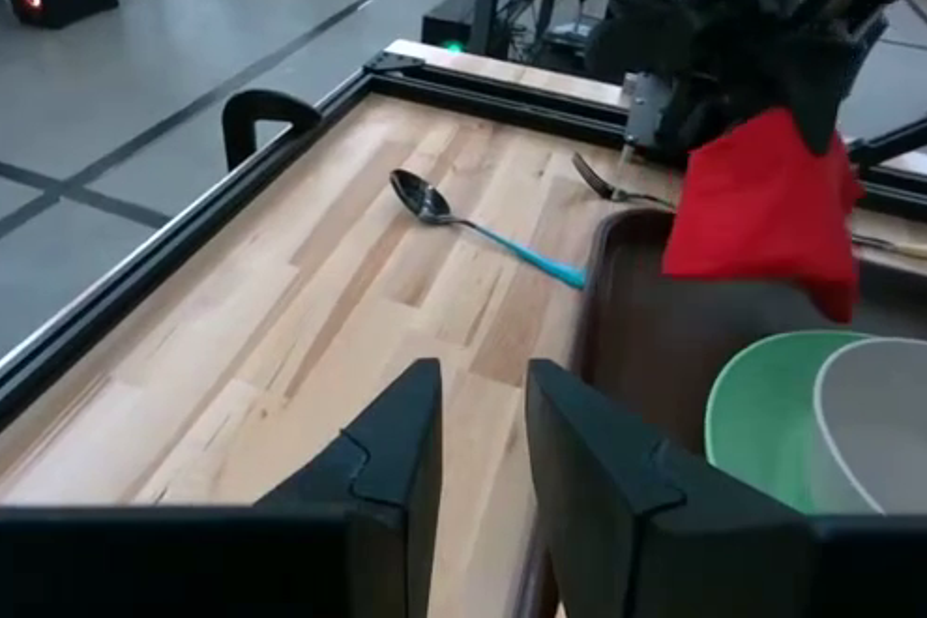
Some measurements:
**Question:** How far must you still advance to be level with the green plate near 759,424? Tell me briefly.
**Answer:** About 0.234 m, forward only.

**Question:** Estimate how far the white bowl near 922,442 sits to the left or right of the gripper tips. Tell me briefly.
**Answer:** About 0.291 m right.

**Question:** Does the end effector need a leftward or rightward shift to align with the green plate near 759,424? Tell me briefly.
**Answer:** My answer: right.

**Question:** Depth to the white bowl near 922,442, please. Tell me briefly.
**Answer:** Looks like 0.374 m.

**Question:** In the end effector frame, what up/down move lines me up with the green plate near 759,424? Answer in a sentence.
**Answer:** Go 0.157 m down.

